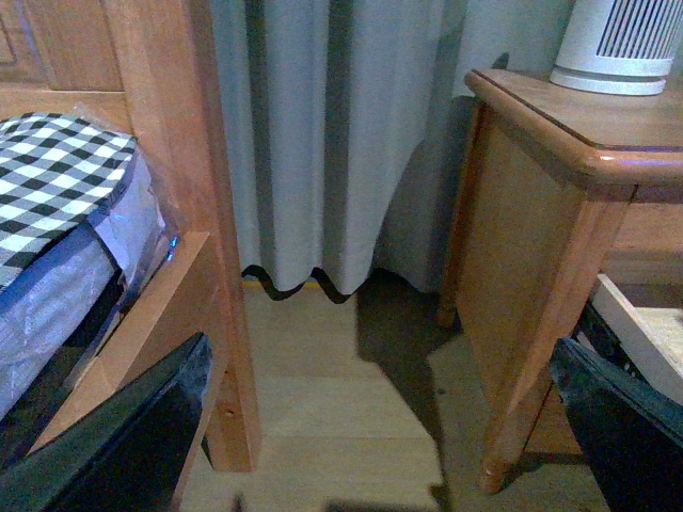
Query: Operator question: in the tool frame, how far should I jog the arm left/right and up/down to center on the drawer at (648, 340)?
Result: You'd move 223 mm right and 141 mm down.
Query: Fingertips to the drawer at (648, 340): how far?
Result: The gap is 313 mm.
